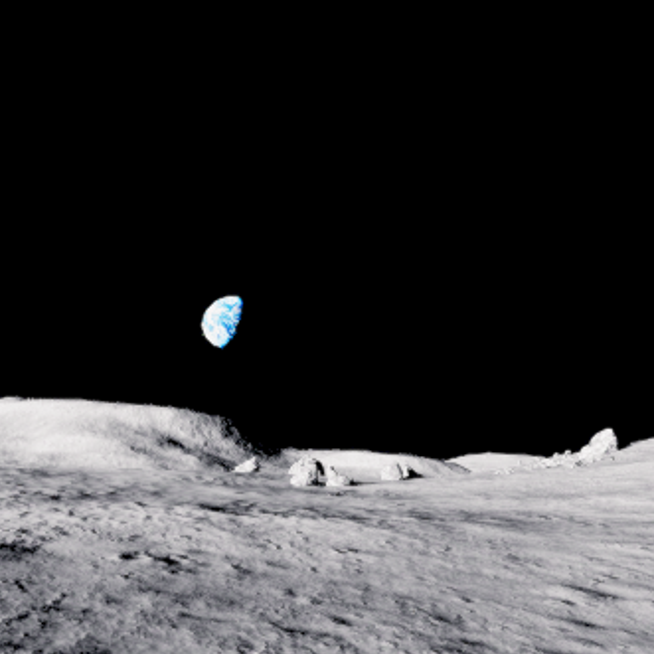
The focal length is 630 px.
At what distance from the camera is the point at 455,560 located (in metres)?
17.0

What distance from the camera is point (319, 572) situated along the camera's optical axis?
14.8m

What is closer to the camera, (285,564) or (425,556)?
(285,564)

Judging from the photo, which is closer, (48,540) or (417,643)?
(417,643)

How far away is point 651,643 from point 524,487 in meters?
40.9

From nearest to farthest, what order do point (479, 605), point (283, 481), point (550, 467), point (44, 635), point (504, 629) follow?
1. point (44, 635)
2. point (504, 629)
3. point (479, 605)
4. point (550, 467)
5. point (283, 481)

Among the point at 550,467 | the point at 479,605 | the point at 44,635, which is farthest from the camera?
the point at 550,467

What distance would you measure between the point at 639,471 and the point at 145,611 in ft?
152

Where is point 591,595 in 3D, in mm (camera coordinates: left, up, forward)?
(-5884, -6067, 12954)

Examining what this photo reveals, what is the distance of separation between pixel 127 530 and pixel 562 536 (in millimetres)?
15572

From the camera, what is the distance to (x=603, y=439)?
60.2 metres

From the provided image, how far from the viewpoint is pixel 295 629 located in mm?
9787

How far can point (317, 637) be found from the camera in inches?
369

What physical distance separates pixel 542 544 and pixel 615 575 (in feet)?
18.0

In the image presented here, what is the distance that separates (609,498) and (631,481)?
24.0ft

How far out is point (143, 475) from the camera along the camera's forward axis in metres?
66.0

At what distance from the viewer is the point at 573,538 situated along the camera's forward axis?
21915 millimetres

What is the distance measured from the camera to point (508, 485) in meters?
50.6

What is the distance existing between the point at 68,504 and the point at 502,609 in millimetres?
23530

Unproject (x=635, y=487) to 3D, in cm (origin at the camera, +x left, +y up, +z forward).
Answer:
(-2151, -1150, 4134)

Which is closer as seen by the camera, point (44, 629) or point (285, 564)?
point (44, 629)

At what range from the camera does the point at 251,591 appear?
12.4 m

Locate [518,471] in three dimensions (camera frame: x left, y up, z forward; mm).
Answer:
(-19111, -14882, 59966)
